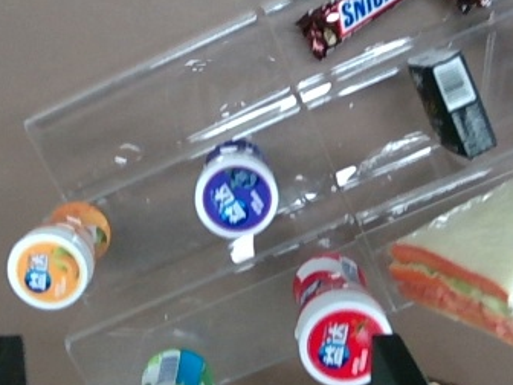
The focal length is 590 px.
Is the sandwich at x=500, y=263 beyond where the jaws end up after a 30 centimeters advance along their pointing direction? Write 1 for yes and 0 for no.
0

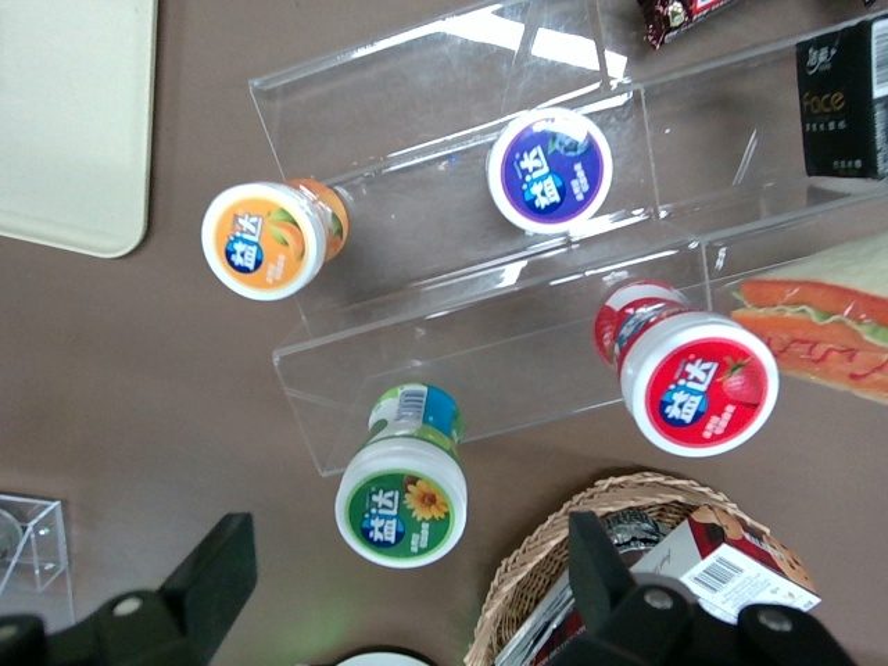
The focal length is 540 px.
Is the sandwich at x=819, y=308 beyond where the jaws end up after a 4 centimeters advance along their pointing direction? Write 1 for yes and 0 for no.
1

